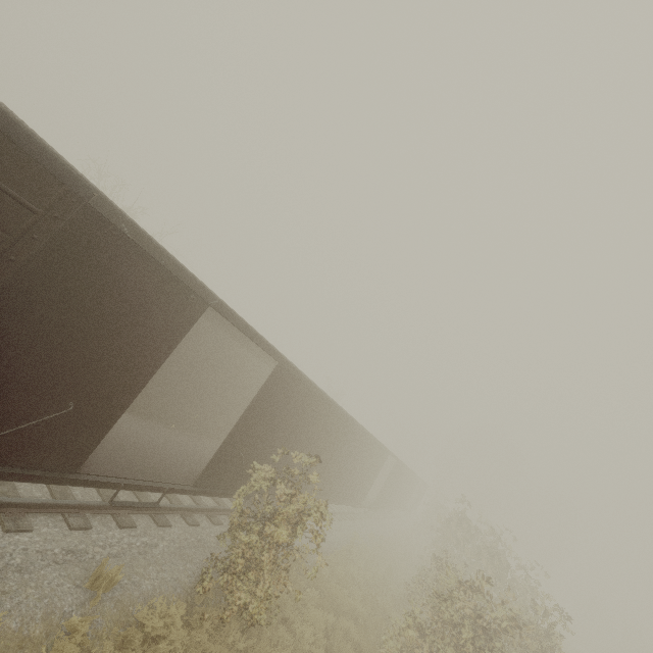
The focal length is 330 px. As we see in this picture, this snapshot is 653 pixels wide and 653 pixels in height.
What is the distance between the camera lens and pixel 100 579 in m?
5.28

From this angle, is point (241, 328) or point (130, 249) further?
point (241, 328)

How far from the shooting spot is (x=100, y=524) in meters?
6.46

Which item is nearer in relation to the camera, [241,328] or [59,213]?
[59,213]

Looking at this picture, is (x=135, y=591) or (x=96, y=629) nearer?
(x=96, y=629)

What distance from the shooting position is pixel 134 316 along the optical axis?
4949mm

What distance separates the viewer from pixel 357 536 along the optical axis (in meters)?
16.9

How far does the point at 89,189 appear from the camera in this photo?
3947mm

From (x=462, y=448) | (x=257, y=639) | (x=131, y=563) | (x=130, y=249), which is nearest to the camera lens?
(x=130, y=249)

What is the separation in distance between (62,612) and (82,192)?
19.2ft

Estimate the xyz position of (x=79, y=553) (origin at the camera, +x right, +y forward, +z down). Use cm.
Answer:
(-429, 566, 393)

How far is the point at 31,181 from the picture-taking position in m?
3.57

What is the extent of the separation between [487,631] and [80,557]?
9.60m

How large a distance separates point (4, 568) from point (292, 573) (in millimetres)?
7479

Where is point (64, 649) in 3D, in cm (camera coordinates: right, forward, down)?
(-346, 432, 427)

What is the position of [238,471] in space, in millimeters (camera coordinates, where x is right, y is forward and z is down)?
(-2304, 8523, 3796)

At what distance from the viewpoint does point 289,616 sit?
8375 mm

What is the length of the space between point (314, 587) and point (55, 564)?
26.6ft

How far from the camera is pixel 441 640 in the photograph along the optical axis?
7699mm

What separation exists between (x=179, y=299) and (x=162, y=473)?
162 inches

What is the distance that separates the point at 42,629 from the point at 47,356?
369 centimetres

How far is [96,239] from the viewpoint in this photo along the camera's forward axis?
13.8 feet

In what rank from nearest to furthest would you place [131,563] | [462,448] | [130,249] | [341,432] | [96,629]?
1. [130,249]
2. [96,629]
3. [131,563]
4. [341,432]
5. [462,448]
